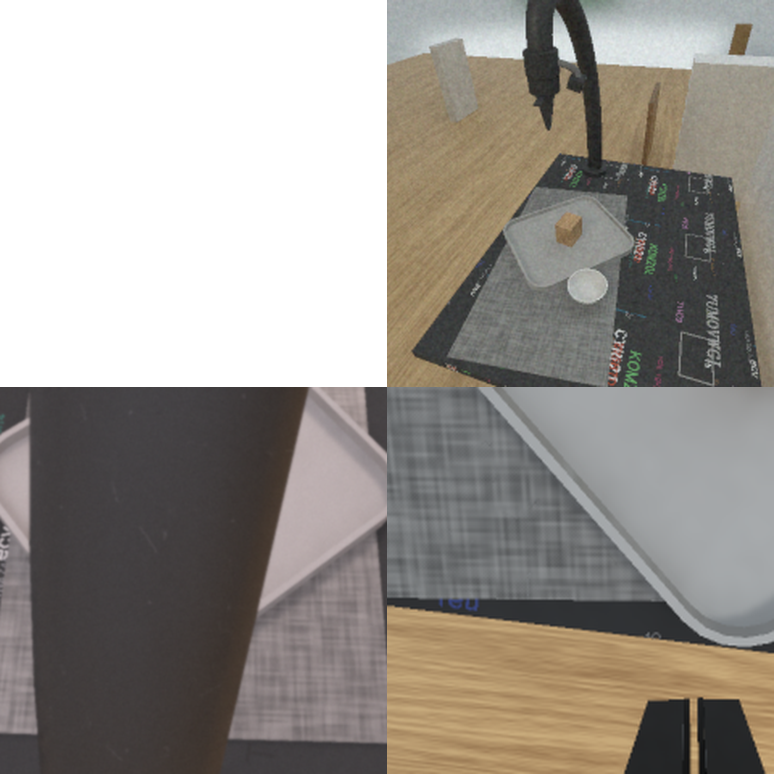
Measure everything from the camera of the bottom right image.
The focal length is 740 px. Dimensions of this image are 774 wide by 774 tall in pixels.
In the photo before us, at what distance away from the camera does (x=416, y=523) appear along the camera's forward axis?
439 millimetres

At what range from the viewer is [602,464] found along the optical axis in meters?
0.405

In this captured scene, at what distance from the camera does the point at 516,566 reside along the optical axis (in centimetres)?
44.0

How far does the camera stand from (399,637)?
1261mm
